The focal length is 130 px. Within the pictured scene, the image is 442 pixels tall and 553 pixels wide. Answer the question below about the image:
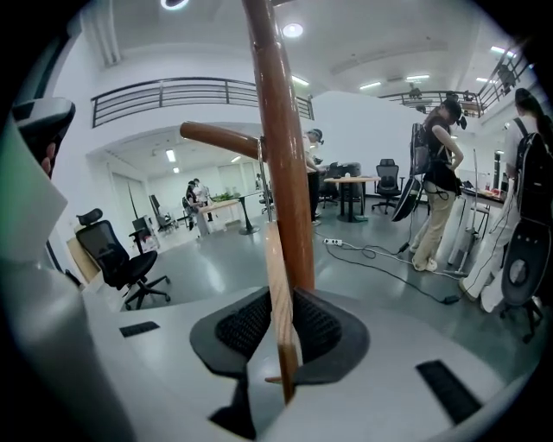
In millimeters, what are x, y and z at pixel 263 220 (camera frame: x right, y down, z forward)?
(-416, -72, 3299)

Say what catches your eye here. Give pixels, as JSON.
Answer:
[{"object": "pale-wood hanger", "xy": [276, 263]}]

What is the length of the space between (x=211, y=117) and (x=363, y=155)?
13.681 ft

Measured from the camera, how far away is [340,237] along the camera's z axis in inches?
72.74

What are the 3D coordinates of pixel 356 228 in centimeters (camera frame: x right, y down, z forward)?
(127.8, 8.2, 202.5)

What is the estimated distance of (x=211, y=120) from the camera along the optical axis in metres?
2.233

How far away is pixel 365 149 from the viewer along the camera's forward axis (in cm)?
321.0

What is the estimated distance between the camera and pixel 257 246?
202.0 cm

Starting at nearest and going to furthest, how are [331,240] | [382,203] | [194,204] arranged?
1. [331,240]
2. [382,203]
3. [194,204]

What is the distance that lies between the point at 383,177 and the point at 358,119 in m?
2.145

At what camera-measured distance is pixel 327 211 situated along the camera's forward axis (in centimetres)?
309.9

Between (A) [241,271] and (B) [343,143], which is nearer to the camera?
(A) [241,271]

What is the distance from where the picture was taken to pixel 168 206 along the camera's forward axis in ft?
16.777

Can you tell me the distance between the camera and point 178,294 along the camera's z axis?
45.68 inches

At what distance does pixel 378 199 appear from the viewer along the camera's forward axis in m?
3.329

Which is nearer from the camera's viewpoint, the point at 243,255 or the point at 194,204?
the point at 243,255

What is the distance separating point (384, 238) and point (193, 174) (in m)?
7.526

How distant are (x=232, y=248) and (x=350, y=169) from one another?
3.545 meters
